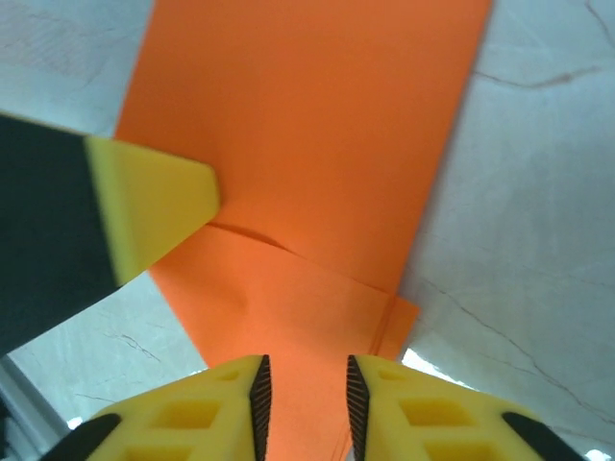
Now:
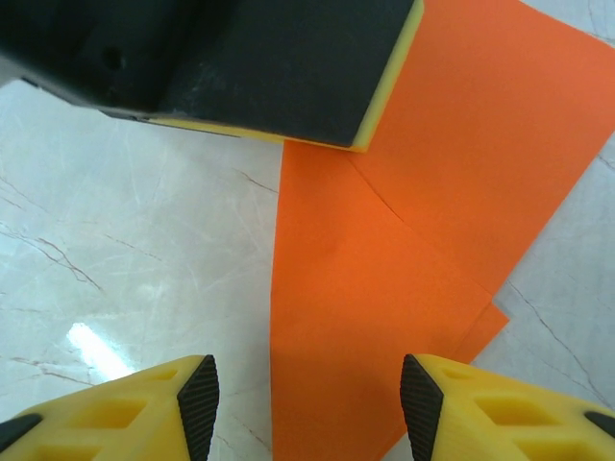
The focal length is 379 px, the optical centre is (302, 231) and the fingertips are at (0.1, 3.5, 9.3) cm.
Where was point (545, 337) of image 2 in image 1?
[472, 326]
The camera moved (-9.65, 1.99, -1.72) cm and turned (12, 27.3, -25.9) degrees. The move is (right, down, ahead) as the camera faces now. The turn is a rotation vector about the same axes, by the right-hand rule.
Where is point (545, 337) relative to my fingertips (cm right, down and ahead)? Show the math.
Same point in image 1: (472, 326)
Lens distortion: small
Without the rotation = (472, 326) rotated by (-12, -27.3, 25.9) degrees = (215, 433)
Shift in x = 215 - 545 = -330 px
Pixels from centre = 215 - 302 = -87 px
Depth = (focal length * move right - pixels from centre * move ahead) / shift = (379 * (-9.65) - (-87) * (-1.72)) / (-330) = (-3657.35 - 149.64) / (-330) = -3806.99 / (-330) = 11.5 cm
Right of the camera = (x - centre x) * depth / focal length = (545 - 302) * 11.5 / 379 = 7.4 cm
Down from the camera = (y - centre y) * depth / focal length = (337 - 231) * 11.5 / 379 = 3.2 cm
Offset = (right, down, depth) - fingertips = (7.4, 3.2, 11.5) - (0.1, 3.5, 9.3) = (7.3, -0.3, 2.2) cm
Would the fingertips close on that exact spot? no
